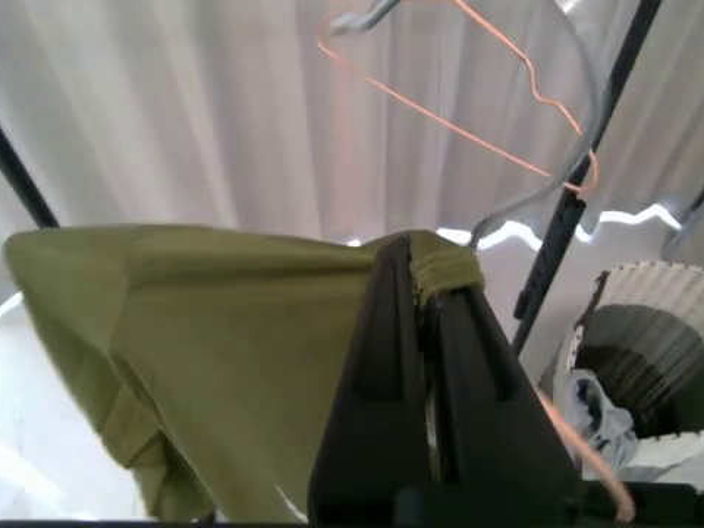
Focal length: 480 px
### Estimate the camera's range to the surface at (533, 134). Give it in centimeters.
About 138 centimeters from the camera.

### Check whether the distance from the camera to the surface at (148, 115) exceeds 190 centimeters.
No

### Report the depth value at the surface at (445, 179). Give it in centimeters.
It's roughly 143 centimeters from the lens.

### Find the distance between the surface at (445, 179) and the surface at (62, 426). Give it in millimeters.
Somewhere around 1244 millimeters.

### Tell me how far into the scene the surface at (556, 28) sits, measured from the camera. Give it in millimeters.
Estimated at 1141 millimeters.

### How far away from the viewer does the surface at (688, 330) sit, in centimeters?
Estimated at 106 centimeters.

